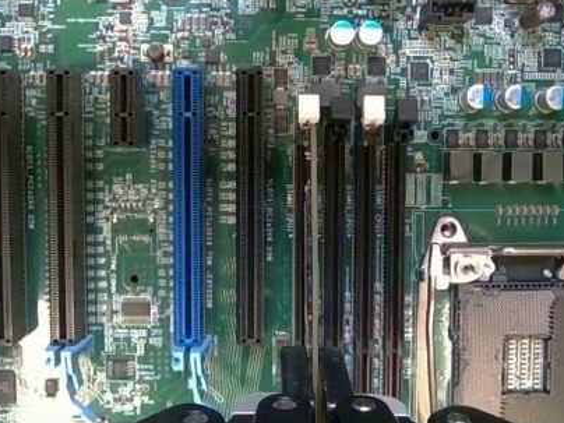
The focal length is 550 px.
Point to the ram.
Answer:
(316, 253)

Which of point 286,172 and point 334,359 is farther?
point 286,172

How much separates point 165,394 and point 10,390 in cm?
5.3

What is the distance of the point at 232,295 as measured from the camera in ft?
0.62

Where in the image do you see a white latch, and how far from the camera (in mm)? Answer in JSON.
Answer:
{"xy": [309, 109], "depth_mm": 168}

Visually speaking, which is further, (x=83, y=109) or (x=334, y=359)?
(x=83, y=109)

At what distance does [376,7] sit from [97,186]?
0.369 feet

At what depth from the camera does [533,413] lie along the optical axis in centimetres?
19.4

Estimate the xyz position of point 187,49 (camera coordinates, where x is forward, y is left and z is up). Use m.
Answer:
(0.183, 0.032, 0.055)

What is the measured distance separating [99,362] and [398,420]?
12.1cm

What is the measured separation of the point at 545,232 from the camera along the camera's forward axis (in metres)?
0.19

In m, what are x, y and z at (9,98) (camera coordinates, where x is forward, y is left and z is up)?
(0.175, 0.089, 0.037)

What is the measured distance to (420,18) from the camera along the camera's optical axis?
0.18 m

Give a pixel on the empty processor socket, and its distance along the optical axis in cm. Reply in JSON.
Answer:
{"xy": [529, 359], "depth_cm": 19.3}

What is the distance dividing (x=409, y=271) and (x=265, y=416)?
99 millimetres

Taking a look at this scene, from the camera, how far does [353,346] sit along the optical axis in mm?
190

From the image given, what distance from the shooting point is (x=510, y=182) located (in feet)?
0.61

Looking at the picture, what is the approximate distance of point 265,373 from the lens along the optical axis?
19.1cm

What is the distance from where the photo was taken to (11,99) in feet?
0.58
